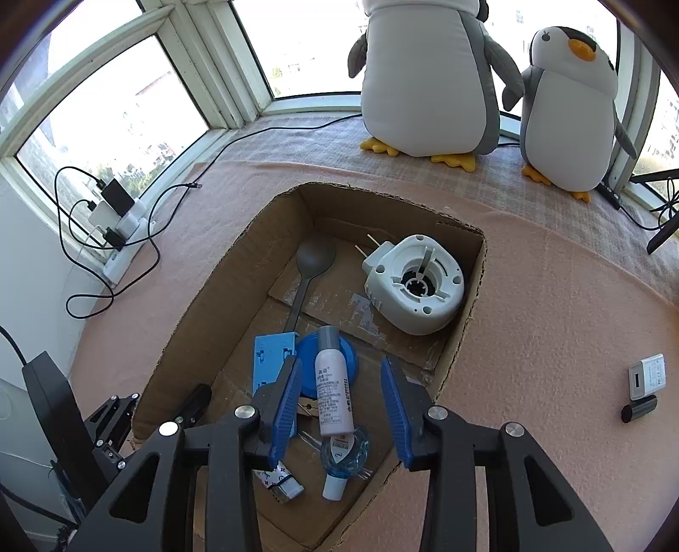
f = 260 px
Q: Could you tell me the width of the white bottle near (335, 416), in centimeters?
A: 2.0 centimeters wide.
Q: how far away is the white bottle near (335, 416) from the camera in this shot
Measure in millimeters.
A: The camera is 142 millimeters from the white bottle near (335, 416).
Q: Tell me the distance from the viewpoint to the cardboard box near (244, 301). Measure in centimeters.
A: 21.4 centimeters or so.
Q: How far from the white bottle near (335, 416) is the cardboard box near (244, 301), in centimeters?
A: 12.6 centimeters or so.
